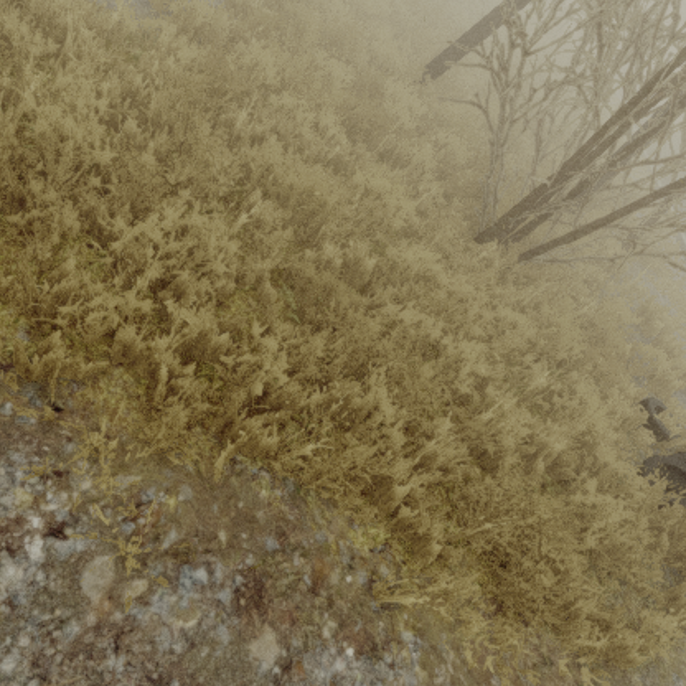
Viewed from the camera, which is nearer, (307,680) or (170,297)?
(307,680)

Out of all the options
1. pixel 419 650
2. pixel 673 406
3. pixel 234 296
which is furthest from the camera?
pixel 673 406

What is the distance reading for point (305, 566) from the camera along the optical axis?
3231 mm

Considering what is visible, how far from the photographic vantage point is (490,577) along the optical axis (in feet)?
13.2

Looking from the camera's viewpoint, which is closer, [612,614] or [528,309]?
[612,614]

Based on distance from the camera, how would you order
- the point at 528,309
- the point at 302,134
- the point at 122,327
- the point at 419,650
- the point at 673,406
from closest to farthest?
the point at 122,327 → the point at 419,650 → the point at 302,134 → the point at 528,309 → the point at 673,406

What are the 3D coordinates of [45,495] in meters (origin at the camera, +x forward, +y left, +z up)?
(2.63, 1.49, -0.76)

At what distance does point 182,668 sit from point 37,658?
650 millimetres

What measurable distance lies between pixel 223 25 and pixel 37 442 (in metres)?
5.26

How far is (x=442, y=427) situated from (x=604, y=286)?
5914 mm

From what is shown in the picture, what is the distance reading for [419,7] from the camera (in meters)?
10.7

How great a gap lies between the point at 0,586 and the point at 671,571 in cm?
550

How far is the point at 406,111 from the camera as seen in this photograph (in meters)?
6.90

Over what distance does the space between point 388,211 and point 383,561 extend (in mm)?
3174

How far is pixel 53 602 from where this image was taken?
2.42 m

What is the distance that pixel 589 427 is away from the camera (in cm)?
519

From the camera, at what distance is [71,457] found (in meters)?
2.79

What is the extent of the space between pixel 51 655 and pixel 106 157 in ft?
9.13

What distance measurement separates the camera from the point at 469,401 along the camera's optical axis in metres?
5.00

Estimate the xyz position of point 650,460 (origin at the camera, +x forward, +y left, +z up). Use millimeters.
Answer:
(5619, -3186, -1210)

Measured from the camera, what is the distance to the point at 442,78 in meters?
8.69

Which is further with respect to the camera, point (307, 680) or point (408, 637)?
point (408, 637)

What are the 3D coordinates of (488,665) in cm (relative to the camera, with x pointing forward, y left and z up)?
(355, -95, -209)
